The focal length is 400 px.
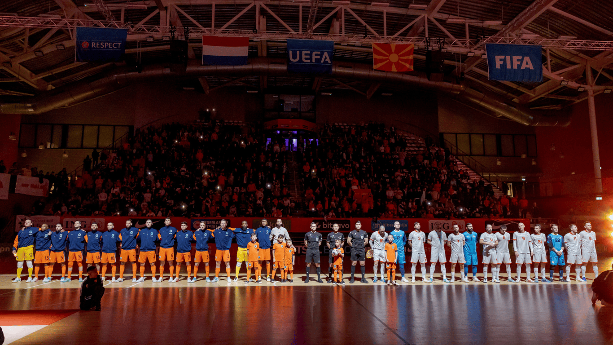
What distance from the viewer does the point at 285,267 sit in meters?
13.5

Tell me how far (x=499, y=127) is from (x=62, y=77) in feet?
119

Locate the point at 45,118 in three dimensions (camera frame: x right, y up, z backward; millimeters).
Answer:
(-21363, 4419, -32375)

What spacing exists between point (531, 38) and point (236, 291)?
60.0 ft

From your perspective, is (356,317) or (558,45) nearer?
(356,317)

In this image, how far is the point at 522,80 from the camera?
57.0 ft

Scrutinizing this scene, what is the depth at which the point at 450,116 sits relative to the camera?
36094 mm

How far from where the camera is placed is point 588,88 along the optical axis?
24.5 metres

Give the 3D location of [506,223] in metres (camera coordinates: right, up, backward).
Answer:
(10.52, -2.68, -20.84)

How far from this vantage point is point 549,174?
34.8 m

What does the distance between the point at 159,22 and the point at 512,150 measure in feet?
103

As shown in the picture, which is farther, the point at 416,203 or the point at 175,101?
the point at 175,101

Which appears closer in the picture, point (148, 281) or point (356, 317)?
point (356, 317)

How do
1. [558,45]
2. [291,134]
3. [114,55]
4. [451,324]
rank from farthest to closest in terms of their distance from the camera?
1. [291,134]
2. [558,45]
3. [114,55]
4. [451,324]

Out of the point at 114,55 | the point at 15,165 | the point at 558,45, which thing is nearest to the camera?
the point at 114,55

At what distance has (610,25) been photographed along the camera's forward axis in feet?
67.1

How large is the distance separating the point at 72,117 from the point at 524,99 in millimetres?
36153

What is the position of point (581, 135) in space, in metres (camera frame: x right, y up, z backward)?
(21.34, 2.84, -30.75)

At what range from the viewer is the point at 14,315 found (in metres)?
8.65

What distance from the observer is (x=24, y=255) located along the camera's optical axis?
13.7m

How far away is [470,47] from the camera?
65.7 ft

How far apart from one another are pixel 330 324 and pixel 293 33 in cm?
1460

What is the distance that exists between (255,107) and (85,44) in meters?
18.8
